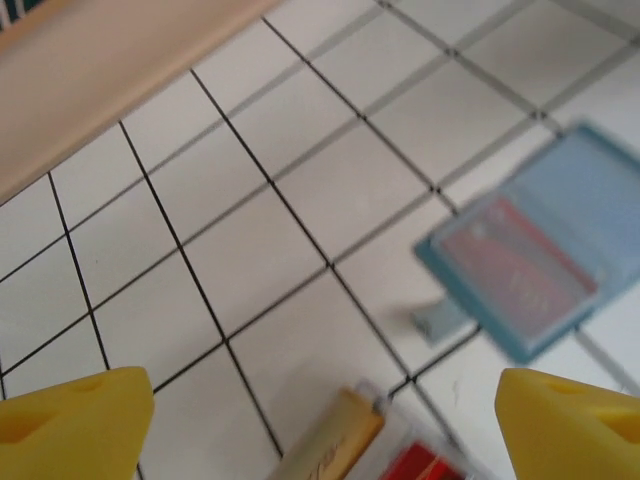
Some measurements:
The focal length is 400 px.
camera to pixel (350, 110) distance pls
14.1 in.
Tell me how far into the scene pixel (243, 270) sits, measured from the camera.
12.8 in.
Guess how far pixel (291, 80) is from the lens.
15.5 in.
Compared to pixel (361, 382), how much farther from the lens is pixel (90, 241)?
4.7 in.
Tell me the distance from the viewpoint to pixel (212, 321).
12.4 in.
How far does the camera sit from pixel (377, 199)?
12.4 in.
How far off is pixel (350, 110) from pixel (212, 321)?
8.6 in.
